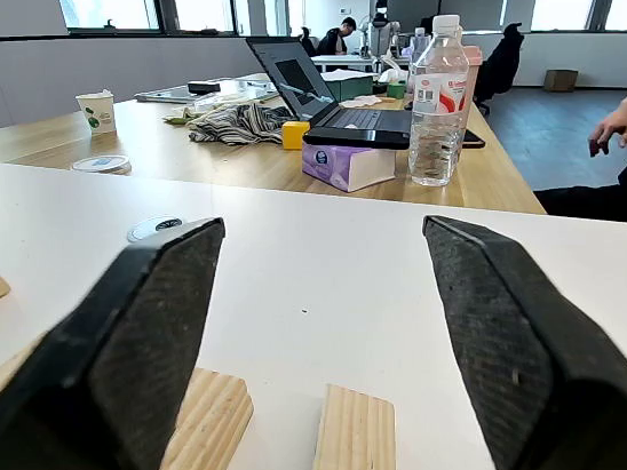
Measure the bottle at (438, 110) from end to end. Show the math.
True size: about 22.2 cm
Endpoints: (435, 185), (443, 16)
Size in the image = sqrt((443 - 435)^2 + (185 - 16)^2) = 169 px
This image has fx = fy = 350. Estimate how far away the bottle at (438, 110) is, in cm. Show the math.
Distance from the camera = focal length * true size / size in the image = 350 * 22.2 / 169 = 46.0 cm
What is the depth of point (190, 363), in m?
0.080
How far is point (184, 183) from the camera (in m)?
0.500
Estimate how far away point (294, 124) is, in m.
0.708
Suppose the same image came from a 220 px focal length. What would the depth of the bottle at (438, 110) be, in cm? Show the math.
Distance from the camera = focal length * true size / size in the image = 220 * 22.2 / 169 = 28.9 cm
